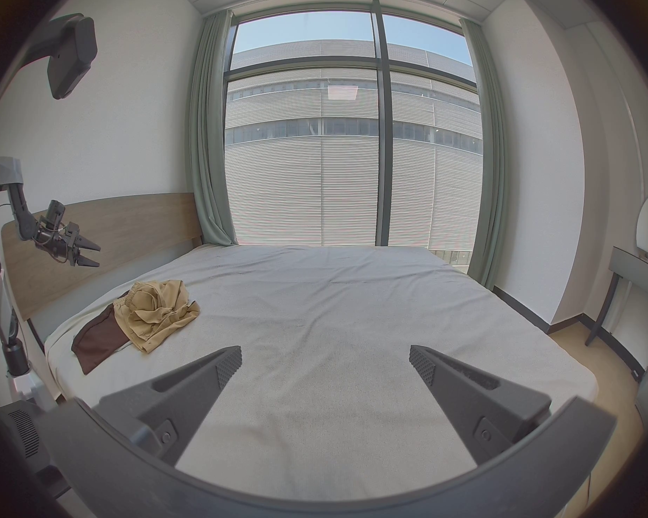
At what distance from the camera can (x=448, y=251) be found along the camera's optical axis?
1454 mm

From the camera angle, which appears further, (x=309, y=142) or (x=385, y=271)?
(x=309, y=142)

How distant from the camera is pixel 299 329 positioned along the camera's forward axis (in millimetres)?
511

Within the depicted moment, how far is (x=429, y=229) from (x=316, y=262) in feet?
3.43

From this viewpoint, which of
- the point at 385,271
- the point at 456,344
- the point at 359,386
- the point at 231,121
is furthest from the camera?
the point at 231,121

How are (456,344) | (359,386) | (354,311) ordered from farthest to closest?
(354,311), (456,344), (359,386)

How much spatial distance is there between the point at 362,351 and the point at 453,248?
1.53 meters

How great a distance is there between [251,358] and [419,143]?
1727mm

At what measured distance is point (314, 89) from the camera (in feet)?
3.90

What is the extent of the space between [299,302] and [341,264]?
17.32 inches

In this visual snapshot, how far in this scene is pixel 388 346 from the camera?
1.425 feet

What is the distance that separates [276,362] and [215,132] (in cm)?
166.9

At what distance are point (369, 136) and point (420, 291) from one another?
4.311 feet

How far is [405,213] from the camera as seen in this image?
139.0 centimetres

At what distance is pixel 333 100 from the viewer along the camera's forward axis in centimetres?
122.3

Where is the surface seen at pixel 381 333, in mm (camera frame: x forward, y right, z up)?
(483, 163, -214)

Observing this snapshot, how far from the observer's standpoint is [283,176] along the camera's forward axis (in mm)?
1418

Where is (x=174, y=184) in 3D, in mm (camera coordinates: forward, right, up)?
(1165, -1239, 614)

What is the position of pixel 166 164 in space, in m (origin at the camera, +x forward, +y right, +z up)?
(1.047, -1.245, 0.739)

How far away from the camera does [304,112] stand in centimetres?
125.5

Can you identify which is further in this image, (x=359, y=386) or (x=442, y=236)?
(x=442, y=236)

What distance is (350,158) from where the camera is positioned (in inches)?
54.24

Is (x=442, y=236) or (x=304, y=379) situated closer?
(x=304, y=379)
